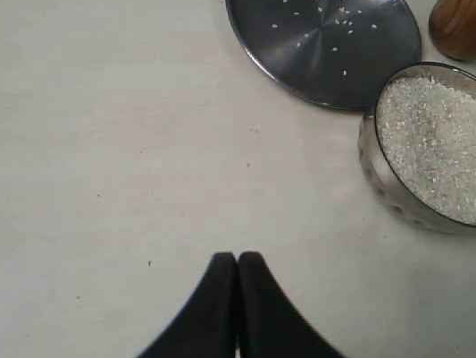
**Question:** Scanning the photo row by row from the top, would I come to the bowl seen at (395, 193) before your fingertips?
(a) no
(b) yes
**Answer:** (b)

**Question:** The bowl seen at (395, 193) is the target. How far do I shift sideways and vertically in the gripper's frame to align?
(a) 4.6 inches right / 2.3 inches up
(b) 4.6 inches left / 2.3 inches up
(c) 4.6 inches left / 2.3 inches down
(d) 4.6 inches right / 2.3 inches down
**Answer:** (d)

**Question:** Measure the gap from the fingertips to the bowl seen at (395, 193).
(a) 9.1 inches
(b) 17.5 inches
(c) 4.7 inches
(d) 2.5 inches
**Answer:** (a)

